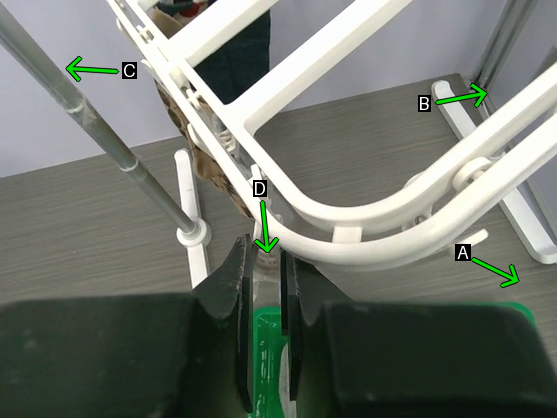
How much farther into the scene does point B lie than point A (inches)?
6.8 in

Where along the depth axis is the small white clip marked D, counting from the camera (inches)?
5.4 in

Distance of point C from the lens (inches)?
22.0 in

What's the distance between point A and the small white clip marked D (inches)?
20.7 in

